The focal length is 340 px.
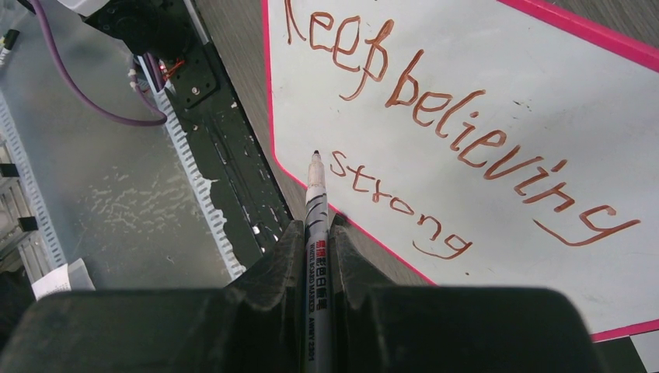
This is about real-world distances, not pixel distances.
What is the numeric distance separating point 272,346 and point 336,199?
0.332 meters

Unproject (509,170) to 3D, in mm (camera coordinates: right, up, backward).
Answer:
(118, 13, -214)

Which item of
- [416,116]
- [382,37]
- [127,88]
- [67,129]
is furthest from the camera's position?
[67,129]

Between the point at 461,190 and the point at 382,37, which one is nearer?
the point at 382,37

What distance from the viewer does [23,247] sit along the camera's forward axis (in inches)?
26.25

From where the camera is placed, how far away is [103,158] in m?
0.576

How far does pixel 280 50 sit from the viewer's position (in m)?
0.285

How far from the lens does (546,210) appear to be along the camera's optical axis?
8.43 inches

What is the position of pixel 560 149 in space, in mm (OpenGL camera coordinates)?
(130, 23, -184)

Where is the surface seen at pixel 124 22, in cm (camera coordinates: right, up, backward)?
(-23.0, 19.3, -38.2)

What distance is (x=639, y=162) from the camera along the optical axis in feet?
0.534

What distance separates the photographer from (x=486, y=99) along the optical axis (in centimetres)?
19.4

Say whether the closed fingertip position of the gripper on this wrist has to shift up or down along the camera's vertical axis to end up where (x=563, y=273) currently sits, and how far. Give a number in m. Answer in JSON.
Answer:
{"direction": "down", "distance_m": 0.041}

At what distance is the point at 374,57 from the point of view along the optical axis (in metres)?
0.226

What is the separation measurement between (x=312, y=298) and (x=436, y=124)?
166 millimetres

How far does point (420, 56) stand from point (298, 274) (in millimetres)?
164

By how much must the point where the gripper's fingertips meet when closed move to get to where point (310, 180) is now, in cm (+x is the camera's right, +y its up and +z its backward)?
(-0.4, 2.3, -1.7)

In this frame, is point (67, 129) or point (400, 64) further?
point (67, 129)

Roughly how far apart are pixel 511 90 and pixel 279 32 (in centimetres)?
18.1

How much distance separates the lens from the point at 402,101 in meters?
0.236

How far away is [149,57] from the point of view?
1.737 ft

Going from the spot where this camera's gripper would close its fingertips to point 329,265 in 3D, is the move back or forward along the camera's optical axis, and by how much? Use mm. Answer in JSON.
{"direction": "back", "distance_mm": 32}

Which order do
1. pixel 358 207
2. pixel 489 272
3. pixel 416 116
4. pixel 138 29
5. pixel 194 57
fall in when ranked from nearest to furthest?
pixel 416 116, pixel 489 272, pixel 358 207, pixel 138 29, pixel 194 57

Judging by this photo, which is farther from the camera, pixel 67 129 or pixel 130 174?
pixel 67 129

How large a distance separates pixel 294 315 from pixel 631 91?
0.174 metres

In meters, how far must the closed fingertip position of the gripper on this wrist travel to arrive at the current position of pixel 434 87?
0.126

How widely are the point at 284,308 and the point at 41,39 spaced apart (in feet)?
2.673
